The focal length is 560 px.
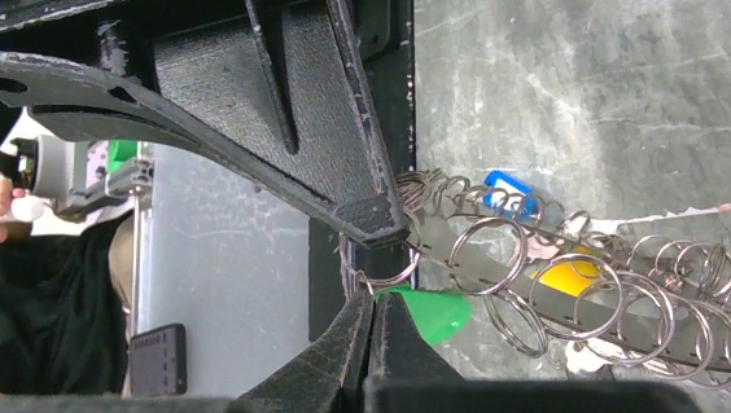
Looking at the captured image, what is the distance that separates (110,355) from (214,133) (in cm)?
92.6

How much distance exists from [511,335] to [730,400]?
9.4 cm

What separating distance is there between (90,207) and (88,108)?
898 millimetres

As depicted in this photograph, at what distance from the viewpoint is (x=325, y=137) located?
152mm

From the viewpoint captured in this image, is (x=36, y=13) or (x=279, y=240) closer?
(x=36, y=13)

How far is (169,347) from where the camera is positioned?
636 mm

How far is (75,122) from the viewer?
17.9cm

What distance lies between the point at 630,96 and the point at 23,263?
104.3cm

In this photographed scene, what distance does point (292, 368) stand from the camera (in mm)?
92

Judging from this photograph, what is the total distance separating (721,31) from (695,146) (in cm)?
5.0

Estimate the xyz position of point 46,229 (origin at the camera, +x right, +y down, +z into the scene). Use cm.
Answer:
(-59.8, 4.5, 109.0)

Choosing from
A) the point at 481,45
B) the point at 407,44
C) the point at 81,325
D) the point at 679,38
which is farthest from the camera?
the point at 81,325

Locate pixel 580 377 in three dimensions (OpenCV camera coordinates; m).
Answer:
(0.104, 0.083, 0.262)

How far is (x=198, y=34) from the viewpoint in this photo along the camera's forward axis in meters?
0.16

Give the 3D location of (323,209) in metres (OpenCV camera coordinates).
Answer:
(-0.011, 0.001, 0.147)

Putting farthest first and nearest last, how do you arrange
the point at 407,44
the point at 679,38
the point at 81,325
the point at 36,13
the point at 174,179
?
the point at 81,325 → the point at 174,179 → the point at 407,44 → the point at 679,38 → the point at 36,13

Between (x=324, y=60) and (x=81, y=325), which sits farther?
(x=81, y=325)

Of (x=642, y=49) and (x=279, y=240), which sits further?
(x=279, y=240)

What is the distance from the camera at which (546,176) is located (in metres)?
0.29

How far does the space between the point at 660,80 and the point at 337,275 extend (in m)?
0.25

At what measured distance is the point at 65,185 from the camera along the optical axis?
97.5 cm

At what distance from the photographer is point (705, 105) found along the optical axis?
0.768ft

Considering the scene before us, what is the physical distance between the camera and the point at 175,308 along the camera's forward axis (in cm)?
66.7
